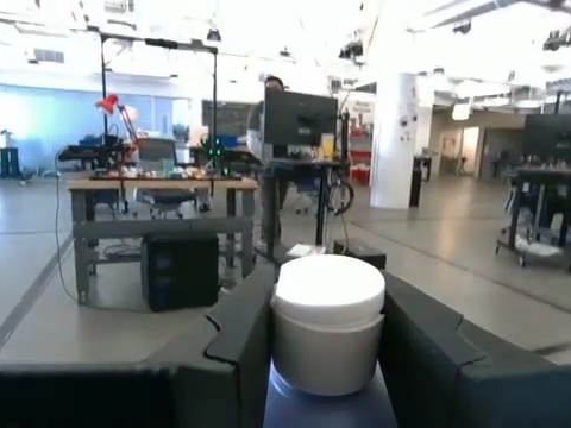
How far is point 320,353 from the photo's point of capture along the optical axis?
0.079 meters

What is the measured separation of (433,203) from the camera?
6184mm

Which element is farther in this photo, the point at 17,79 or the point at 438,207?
the point at 438,207

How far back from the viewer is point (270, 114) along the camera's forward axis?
9.486 ft

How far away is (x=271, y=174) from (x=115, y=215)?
1190 mm

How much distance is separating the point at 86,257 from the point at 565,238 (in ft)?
14.407

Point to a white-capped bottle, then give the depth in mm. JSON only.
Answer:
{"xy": [328, 320], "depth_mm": 78}

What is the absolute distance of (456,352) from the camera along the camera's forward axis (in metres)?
0.062

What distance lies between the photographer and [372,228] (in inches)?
191.32

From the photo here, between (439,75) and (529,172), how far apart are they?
8.289 feet

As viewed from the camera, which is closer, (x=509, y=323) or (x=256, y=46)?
(x=509, y=323)

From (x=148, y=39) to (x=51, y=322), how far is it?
2.222 m

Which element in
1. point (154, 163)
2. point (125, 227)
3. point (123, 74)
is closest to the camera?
point (125, 227)

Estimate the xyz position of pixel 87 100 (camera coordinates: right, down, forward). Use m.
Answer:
(-2.759, -1.581, 5.347)

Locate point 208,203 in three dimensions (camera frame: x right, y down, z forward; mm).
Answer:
(-644, -85, 3236)

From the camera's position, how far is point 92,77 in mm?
5222

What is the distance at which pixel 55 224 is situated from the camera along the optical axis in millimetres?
4233

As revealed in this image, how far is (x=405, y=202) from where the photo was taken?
593.9 cm
